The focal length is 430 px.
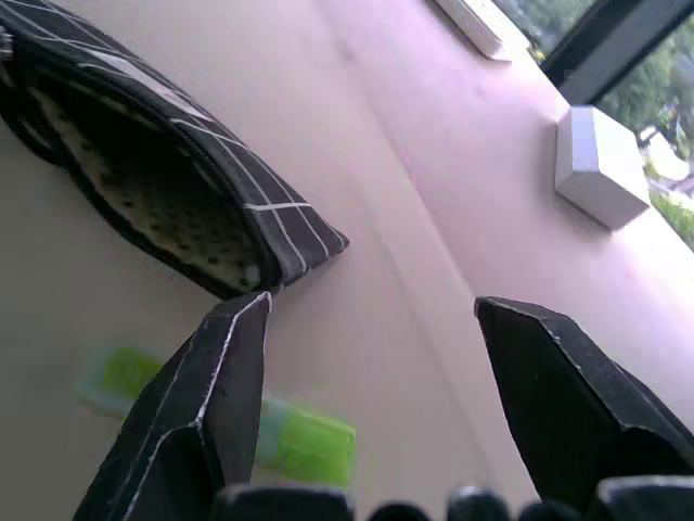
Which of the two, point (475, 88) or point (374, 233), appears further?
point (475, 88)

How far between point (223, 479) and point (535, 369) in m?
0.055

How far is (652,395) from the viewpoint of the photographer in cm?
6.1

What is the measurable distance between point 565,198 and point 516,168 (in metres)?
0.058

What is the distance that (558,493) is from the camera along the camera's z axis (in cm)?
6.9

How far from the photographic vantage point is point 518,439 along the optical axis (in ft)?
0.270

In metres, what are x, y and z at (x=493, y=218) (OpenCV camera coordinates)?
(0.123, -0.034, 0.346)

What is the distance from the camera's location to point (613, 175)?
0.395 metres

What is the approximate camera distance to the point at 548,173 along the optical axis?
0.441 metres

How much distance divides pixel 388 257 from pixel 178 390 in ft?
0.680

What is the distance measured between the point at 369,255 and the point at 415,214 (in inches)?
2.62

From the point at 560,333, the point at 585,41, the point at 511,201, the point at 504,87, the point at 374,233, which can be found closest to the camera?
the point at 560,333

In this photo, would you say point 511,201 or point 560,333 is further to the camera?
point 511,201

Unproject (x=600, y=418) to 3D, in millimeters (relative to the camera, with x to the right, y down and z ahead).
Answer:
(37, 22, 60)

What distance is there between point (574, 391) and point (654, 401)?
10 mm

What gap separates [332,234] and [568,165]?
29.5 centimetres

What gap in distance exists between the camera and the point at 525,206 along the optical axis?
0.382 meters

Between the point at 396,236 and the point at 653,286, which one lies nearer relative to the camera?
the point at 396,236

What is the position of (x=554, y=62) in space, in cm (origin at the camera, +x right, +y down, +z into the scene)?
(44.1, -40.9, 87.7)

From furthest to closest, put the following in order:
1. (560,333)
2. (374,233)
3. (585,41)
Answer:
(585,41) → (374,233) → (560,333)

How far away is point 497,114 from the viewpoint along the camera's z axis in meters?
0.460

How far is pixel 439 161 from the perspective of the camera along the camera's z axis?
35.7 cm

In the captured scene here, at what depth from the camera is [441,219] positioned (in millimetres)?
313
